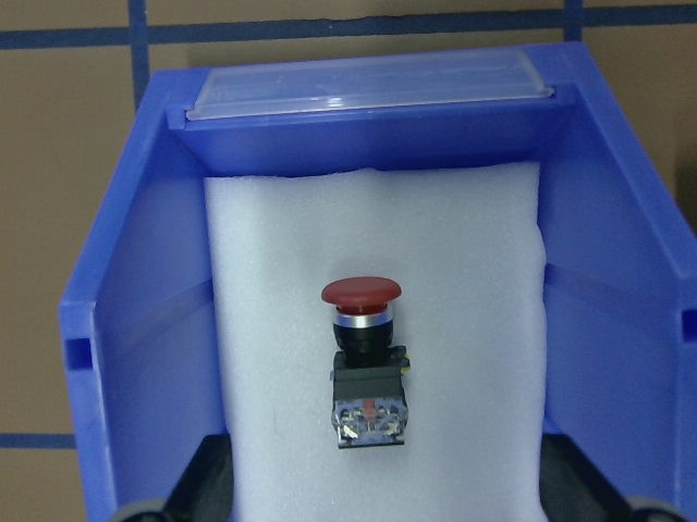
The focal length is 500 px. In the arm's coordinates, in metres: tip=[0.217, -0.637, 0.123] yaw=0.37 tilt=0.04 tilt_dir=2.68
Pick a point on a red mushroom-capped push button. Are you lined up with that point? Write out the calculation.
Red mushroom-capped push button: pixel (365, 364)
Spot straight below the gripper: (383, 370)
Error right in the image ≈ -0.009 m
Error up in the image ≈ 0.002 m
Image right, in the arm's axes = (cos(yaw), sin(yaw)) = (cos(0.37), sin(0.37)) = (0.932, 0.362)
Image up, in the arm's axes = (-sin(yaw), cos(yaw)) = (-0.362, 0.932)
Move = error right · image right + error up · image up = -0.009 · (0.932, 0.362) + 0.002 · (-0.362, 0.932) = (-0.009, -0.001) m
Goal = tip + move = (0.217, -0.637) + (-0.009, -0.001) = (0.208, -0.638) m
Distance to move = √((-0.009)² + (-0.001)²) = 0.009 m
Lined up (within 0.02 m)? 0.009 < 0.02, so yes
